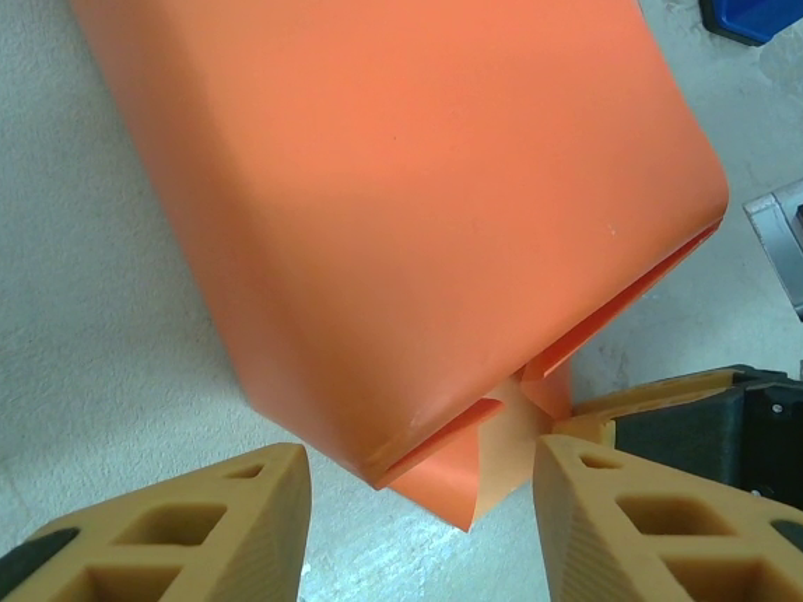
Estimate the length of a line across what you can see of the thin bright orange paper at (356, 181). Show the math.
True size ≈ 15.1 cm
Edge pixels: (187, 258), (655, 47)
Size in pixels = √((655 - 187)² + (258 - 47)²) = 513 px
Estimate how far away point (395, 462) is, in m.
0.11
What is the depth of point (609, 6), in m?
0.16
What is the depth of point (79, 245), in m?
0.15
